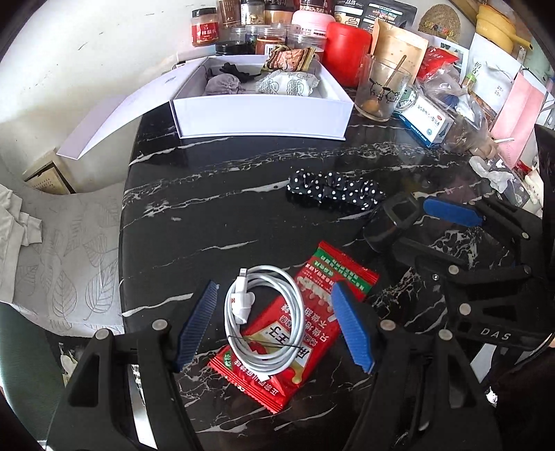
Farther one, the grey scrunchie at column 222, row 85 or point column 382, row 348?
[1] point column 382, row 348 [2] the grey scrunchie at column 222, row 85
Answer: 2
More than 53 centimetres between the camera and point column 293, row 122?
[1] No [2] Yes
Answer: 1
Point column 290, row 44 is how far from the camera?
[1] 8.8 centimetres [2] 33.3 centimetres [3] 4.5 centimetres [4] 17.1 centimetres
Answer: 2
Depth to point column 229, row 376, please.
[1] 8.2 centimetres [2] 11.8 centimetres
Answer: 2
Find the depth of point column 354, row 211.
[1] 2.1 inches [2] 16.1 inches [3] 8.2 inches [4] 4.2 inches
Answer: 3
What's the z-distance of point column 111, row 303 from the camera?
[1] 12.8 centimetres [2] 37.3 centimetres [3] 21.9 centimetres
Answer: 2
